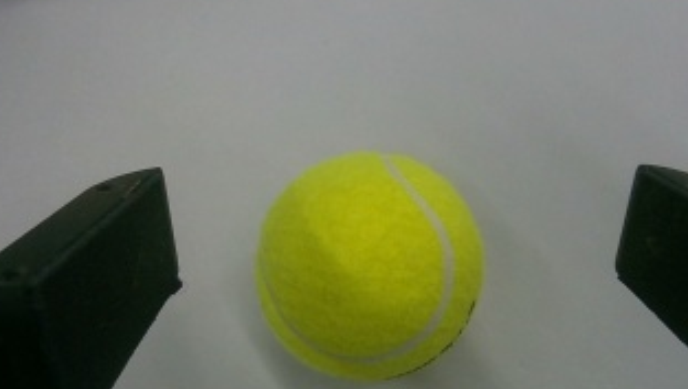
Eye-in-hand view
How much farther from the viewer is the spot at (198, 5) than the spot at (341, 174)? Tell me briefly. 12.4 cm more distance.
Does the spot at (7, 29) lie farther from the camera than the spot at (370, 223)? yes
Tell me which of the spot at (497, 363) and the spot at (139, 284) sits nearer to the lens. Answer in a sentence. The spot at (139, 284) is nearer.
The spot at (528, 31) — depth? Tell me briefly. Somewhere near 22.6 cm.
